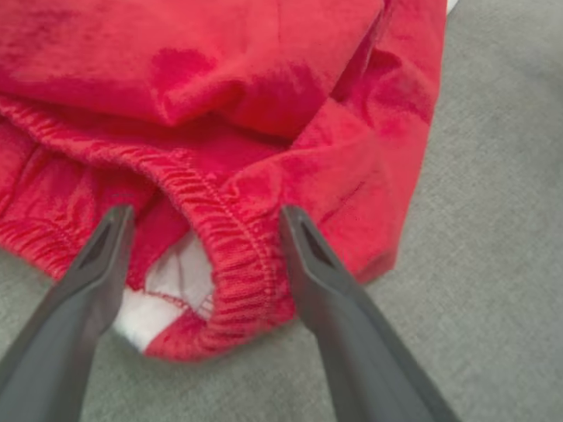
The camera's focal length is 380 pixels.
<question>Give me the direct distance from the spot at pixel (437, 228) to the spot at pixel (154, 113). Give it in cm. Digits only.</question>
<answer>11.3</answer>
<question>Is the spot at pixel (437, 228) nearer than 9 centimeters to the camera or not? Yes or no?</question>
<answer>No.</answer>
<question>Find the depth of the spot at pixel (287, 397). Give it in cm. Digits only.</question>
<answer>11.1</answer>
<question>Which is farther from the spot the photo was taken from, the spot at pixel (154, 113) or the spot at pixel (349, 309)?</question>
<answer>spot at pixel (154, 113)</answer>
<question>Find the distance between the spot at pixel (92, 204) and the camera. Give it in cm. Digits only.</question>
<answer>12.0</answer>
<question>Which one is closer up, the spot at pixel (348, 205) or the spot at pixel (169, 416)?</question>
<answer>spot at pixel (169, 416)</answer>
